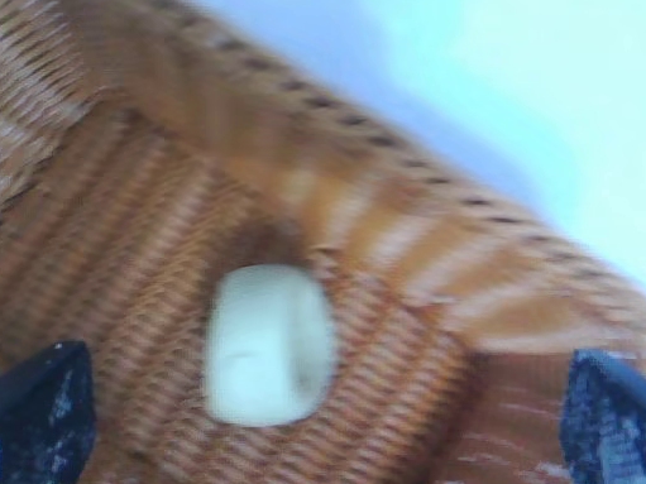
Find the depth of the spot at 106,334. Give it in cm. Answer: Maybe 28.0cm.
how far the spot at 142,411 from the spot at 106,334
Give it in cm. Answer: 3.6cm or so.
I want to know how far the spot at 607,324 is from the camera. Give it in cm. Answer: The camera is 21.3cm from the spot at 607,324.
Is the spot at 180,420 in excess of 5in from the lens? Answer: Yep
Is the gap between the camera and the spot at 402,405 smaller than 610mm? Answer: Yep
